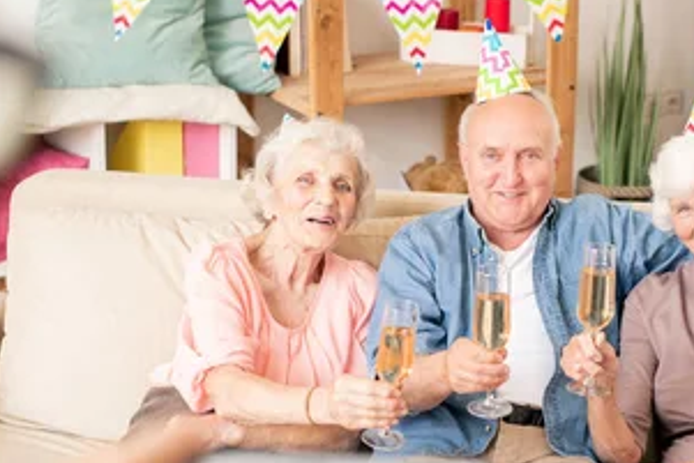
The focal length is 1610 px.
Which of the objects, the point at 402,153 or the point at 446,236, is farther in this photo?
the point at 402,153

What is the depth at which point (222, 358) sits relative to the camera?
2.47m

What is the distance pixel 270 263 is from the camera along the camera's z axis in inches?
103

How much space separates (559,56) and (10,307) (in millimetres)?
1736

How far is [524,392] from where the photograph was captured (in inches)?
101

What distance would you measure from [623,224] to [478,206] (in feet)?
0.79

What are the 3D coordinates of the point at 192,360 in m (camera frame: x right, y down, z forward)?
(-0.24, 0.20, 2.51)

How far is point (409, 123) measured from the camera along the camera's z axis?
14.8ft

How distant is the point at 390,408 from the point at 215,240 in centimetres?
54

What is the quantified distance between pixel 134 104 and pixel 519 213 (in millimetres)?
1418

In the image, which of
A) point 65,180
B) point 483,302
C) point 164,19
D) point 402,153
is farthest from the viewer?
point 402,153

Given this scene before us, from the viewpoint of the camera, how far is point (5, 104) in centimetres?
24

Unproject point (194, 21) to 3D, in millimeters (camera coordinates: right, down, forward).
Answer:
(-364, -502, 3857)

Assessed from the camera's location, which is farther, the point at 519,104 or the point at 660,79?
the point at 660,79

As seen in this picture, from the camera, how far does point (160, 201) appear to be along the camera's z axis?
2856 mm

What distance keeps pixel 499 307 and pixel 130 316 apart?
70 centimetres

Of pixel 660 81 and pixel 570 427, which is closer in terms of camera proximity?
pixel 570 427

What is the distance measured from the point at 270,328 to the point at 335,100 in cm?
133

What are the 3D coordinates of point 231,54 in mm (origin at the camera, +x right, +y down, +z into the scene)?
(-283, -436, 3956)

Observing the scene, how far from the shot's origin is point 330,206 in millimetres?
2563

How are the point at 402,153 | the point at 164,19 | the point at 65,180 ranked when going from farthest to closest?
the point at 402,153 > the point at 164,19 > the point at 65,180

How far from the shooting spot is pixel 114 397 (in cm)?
269

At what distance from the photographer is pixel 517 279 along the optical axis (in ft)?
8.55
